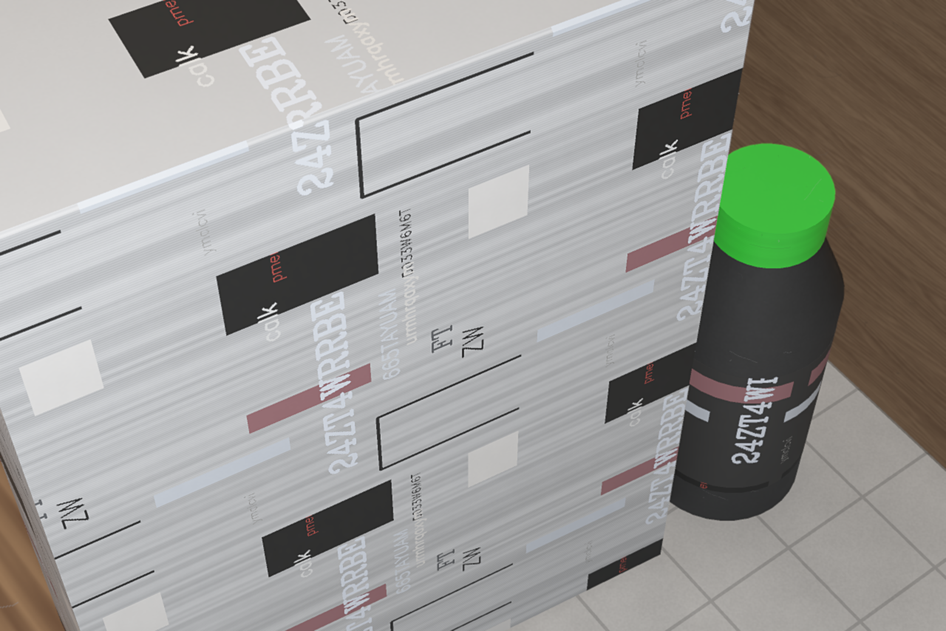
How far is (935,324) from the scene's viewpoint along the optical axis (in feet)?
4.93

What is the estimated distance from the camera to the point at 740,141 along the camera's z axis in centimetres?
164.0

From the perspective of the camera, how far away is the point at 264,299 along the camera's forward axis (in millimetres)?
325

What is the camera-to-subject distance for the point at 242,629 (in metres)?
0.41

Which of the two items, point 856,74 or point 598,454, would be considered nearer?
point 598,454

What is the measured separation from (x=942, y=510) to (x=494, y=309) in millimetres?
201

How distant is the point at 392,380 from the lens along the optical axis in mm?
365

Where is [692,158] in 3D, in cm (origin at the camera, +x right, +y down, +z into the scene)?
(4.6, -3.3, 36.1)

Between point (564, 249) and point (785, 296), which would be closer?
point (564, 249)

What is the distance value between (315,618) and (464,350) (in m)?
0.09

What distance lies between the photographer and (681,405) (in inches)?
17.18

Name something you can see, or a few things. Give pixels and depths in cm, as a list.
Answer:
- bottle (760, 335): 43.8 cm

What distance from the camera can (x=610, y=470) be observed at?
0.44 metres

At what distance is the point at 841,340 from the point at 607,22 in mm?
1212

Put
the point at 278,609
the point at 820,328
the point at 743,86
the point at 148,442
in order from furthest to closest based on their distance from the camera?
1. the point at 743,86
2. the point at 820,328
3. the point at 278,609
4. the point at 148,442

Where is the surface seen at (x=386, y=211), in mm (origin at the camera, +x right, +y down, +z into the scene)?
(-16, -19, 324)

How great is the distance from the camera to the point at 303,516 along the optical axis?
15.17 inches

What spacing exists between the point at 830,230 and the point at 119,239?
1334 millimetres
